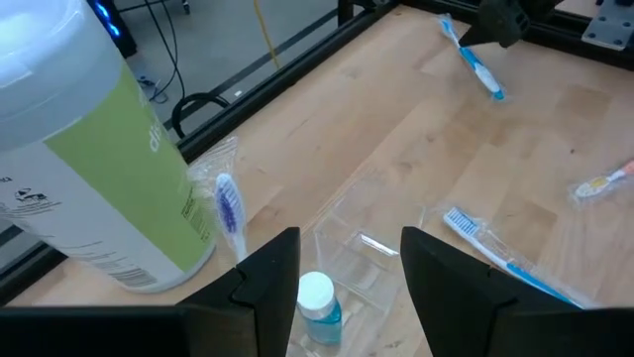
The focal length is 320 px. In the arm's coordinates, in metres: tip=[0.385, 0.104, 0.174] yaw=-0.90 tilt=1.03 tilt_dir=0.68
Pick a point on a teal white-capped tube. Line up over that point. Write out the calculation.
Teal white-capped tube: pixel (317, 298)
Going straight down, the gripper lands at: (340, 331)
Gap right in the image ≈ -0.013 m
Gap up in the image ≈ 0.010 m
Image right, in the arm's axes = (cos(yaw), sin(yaw)) = (cos(-0.90), sin(-0.90)) = (0.622, -0.783)
Image up, in the arm's axes = (-sin(yaw), cos(yaw)) = (0.783, 0.622)
Move = gap right · image right + gap up · image up = -0.013 · (0.622, -0.783) + 0.010 · (0.783, 0.622) = (0.000, 0.016) m
Target = tip + move = (0.385, 0.104) + (0.000, 0.016) = (0.385, 0.120) m
Length of the move = √(0.000² + 0.016²) = 0.016 m
Lined up already (within 0.02 m)? 0.016 < 0.02, so yes
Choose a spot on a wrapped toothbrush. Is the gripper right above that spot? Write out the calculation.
Wrapped toothbrush: pixel (229, 209)
Going straight down, the gripper lands at: (340, 331)
Gap right in the image ≈ -0.055 m
Gap up in the image ≈ 0.035 m
Image right, in the arm's axes = (cos(yaw), sin(yaw)) = (cos(-0.90), sin(-0.90)) = (0.622, -0.783)
Image up, in the arm's axes = (-sin(yaw), cos(yaw)) = (0.783, 0.622)
Move = gap right · image right + gap up · image up = -0.055 · (0.622, -0.783) + 0.035 · (0.783, 0.622) = (-0.007, 0.065) m
Target = tip + move = (0.385, 0.104) + (-0.007, 0.065) = (0.378, 0.169) m
Length of the move = √((-0.007)² + 0.065²) = 0.065 m
Lined up (within 0.02 m)? 0.065 ≥ 0.02, so no
